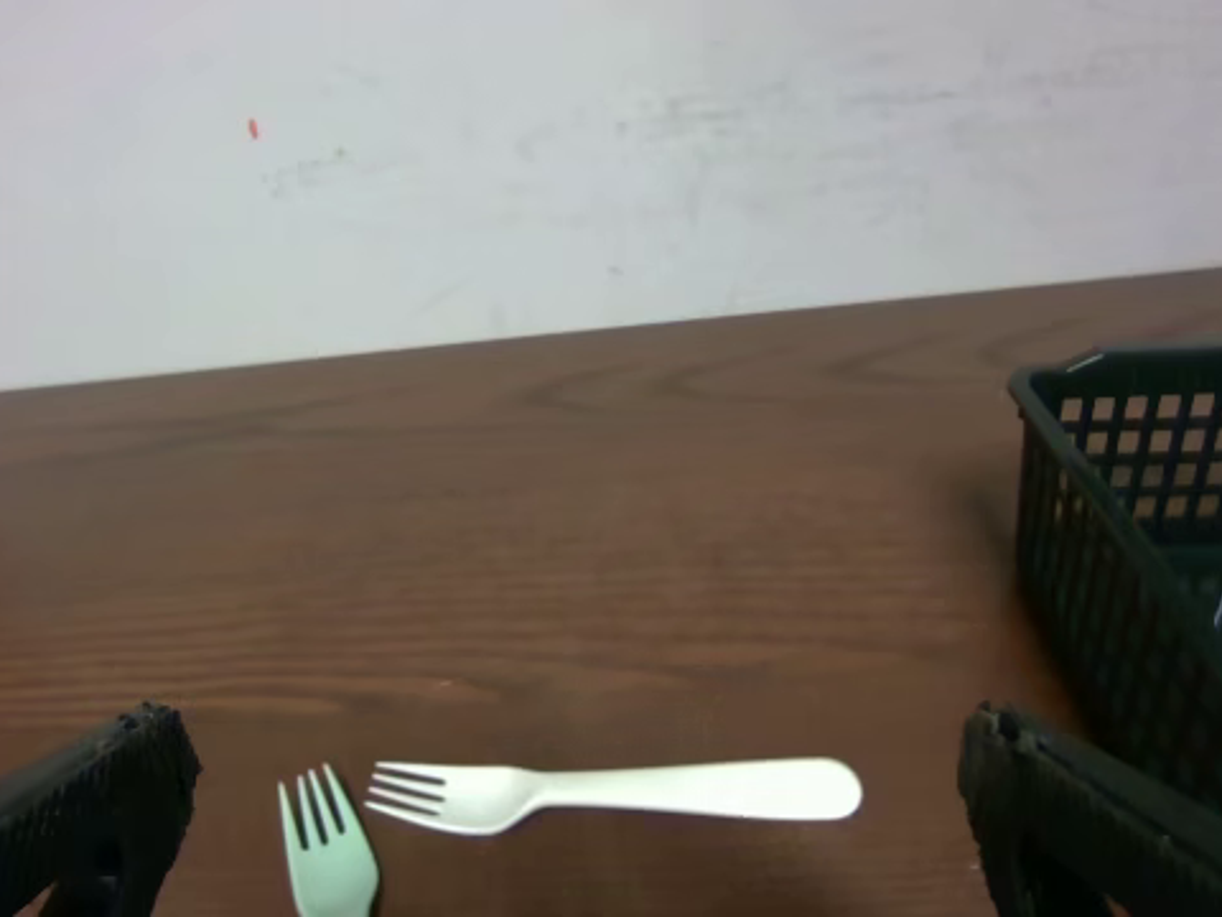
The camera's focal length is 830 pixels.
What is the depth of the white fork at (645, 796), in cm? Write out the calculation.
True size ≈ 16.1 cm
Edge pixels: (378, 798), (859, 795)
Size in pixels = √((859 - 378)² + (798 - 795)²) = 481 px
Depth = focal length × true size / size in pixels = 830 × 16.1 / 481 = 27.8 cm
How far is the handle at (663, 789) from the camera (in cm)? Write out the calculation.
True size ≈ 10.5 cm
Edge pixels: (540, 789), (859, 789)
Size in pixels = 859 - 540 = 319 px
Depth = focal length × true size / size in pixels = 830 × 10.5 / 319 = 27.3 cm
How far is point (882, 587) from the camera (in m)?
0.351
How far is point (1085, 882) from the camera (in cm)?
7.2
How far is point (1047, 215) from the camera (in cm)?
56.3
